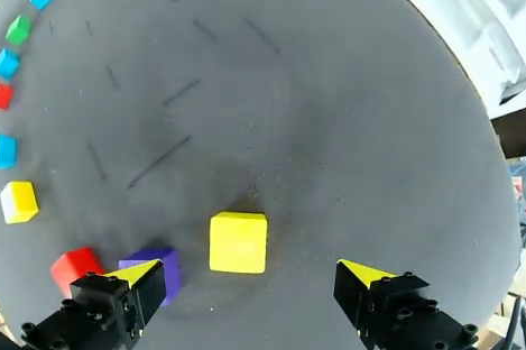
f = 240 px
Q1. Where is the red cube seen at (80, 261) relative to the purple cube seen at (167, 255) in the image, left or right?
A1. left

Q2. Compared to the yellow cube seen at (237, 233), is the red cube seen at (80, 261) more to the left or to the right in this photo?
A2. left

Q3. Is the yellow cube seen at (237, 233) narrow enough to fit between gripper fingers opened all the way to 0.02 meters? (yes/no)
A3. no

